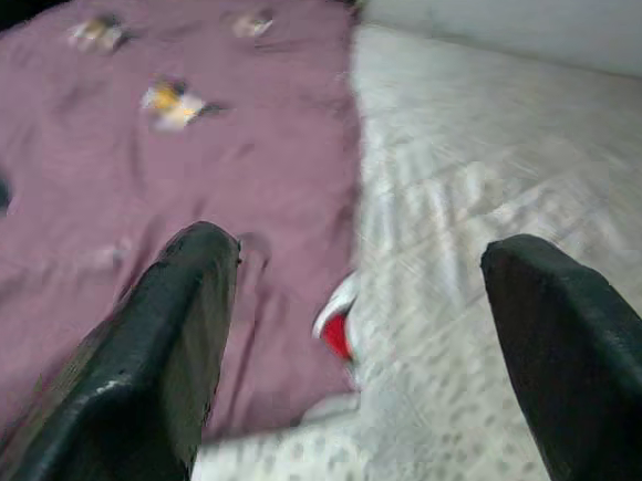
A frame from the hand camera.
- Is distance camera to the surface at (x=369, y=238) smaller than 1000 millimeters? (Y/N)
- Y.
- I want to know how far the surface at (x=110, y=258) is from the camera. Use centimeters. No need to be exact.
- Roughly 41 centimeters from the viewpoint.
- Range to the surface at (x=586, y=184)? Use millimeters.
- About 765 millimeters.
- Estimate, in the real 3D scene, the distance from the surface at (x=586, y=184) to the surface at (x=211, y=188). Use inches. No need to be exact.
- 25 inches or so.
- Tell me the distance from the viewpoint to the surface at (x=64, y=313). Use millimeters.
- Estimated at 312 millimeters.
